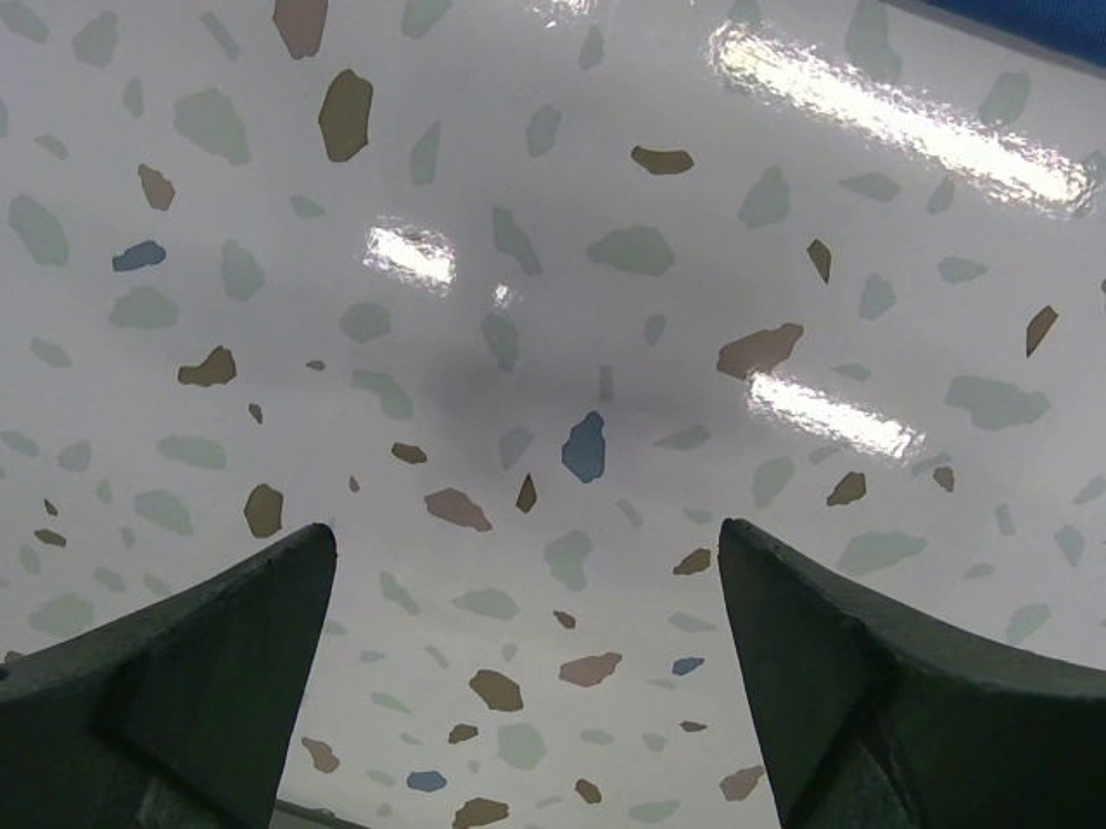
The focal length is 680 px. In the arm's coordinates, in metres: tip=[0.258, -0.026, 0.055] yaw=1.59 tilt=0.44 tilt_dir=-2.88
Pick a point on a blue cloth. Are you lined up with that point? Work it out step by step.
Blue cloth: pixel (1068, 26)
Spot straight below the gripper: (550, 443)
Gap right in the image ≈ 0.106 m
Gap up in the image ≈ 0.102 m
Image right, in the arm's axes = (cos(yaw), sin(yaw)) = (cos(1.59), sin(1.59)) = (-0.019, 1.000)
Image up, in the arm's axes = (-sin(yaw), cos(yaw)) = (-1.000, -0.019)
Move = gap right × image right + gap up × image up = 0.106 × (-0.019, 1.000) + 0.102 × (-1.000, -0.019) = (-0.104, 0.104) m
Target = tip + move = (0.258, -0.026) + (-0.104, 0.104) = (0.154, 0.078) m
Length of the move = √((-0.104)² + 0.104²) = 0.147 m
Lined up (within 0.02 m)? 0.147 ≥ 0.02, so no
